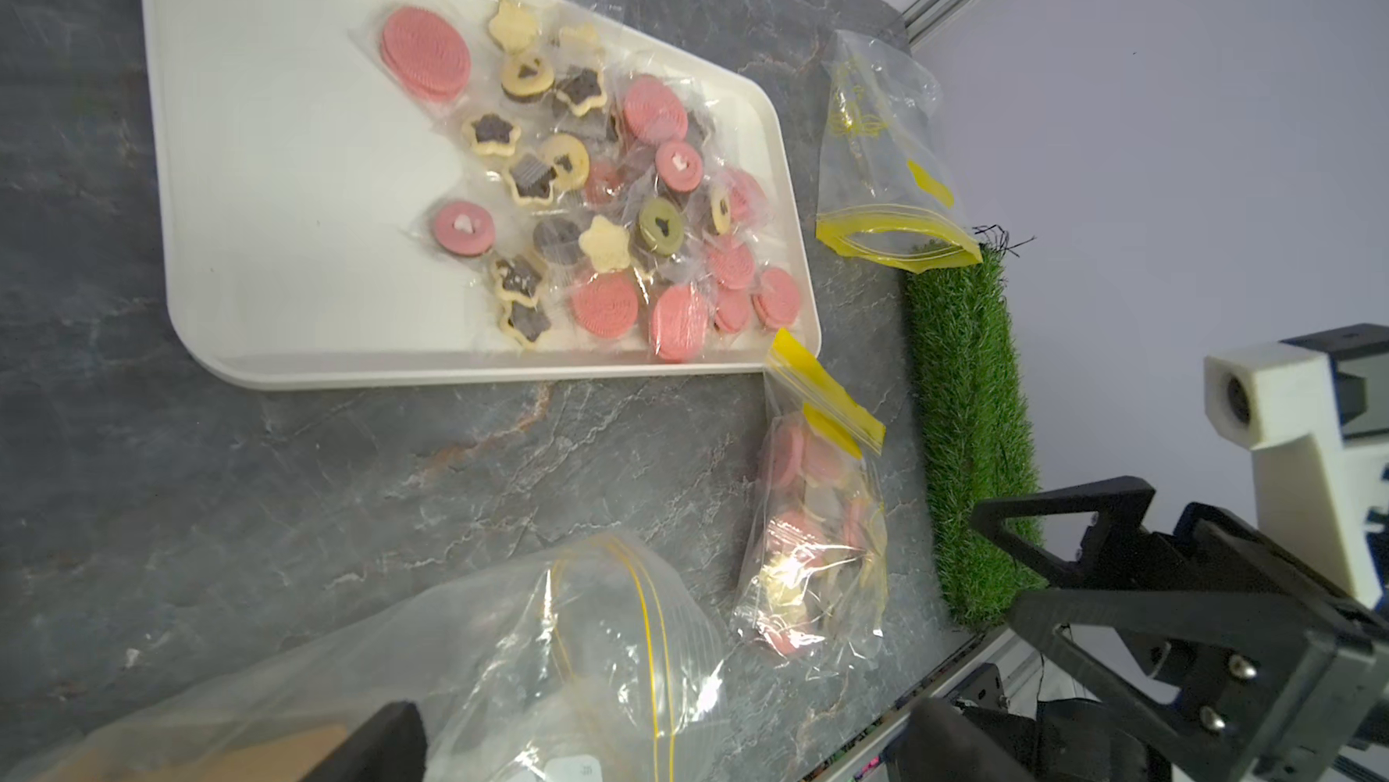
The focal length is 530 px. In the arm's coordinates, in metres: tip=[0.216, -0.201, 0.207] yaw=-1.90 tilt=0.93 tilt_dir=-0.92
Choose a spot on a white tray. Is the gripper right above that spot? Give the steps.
White tray: at (305, 162)
Spot straight below the gripper: (410, 643)
Offset right in the image: about -0.070 m
Offset up in the image: about 0.203 m
Image right, in the arm's axes = (cos(yaw), sin(yaw)) = (cos(-1.90), sin(-1.90)) = (-0.323, -0.946)
Image up, in the arm's axes = (-sin(yaw), cos(yaw)) = (0.946, -0.323)
Move = offset right * image right + offset up * image up = -0.070 * (-0.323, -0.946) + 0.203 * (0.946, -0.323) = (0.215, 0.001) m
Goal = tip + move = (0.216, -0.201) + (0.215, 0.001) = (0.431, -0.200) m
Distance to move = sqrt(0.215^2 + 0.001^2) = 0.215 m
Lined up (within 0.02 m)? 0.215 >= 0.02, so no
